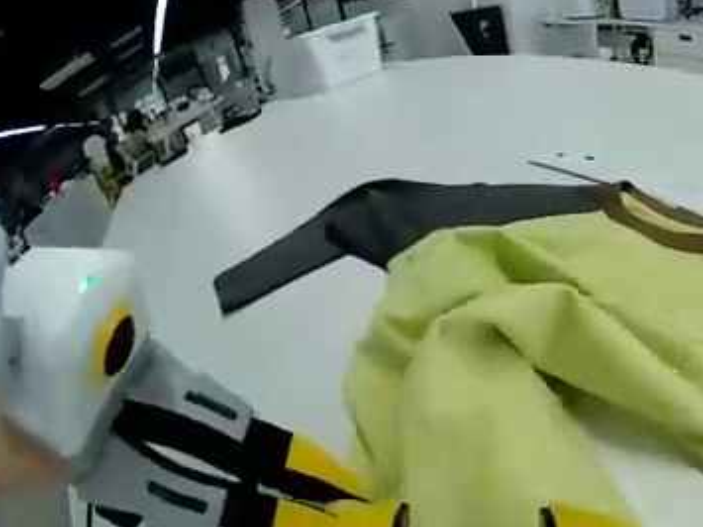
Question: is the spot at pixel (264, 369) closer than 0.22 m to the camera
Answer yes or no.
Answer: no

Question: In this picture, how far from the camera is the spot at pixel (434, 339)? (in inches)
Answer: 7.0 in

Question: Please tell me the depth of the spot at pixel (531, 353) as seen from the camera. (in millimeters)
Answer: 161 mm

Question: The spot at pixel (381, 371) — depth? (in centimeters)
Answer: 23.3 cm

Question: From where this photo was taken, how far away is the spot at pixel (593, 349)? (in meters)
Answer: 0.151 m

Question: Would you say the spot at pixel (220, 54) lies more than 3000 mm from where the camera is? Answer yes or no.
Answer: yes

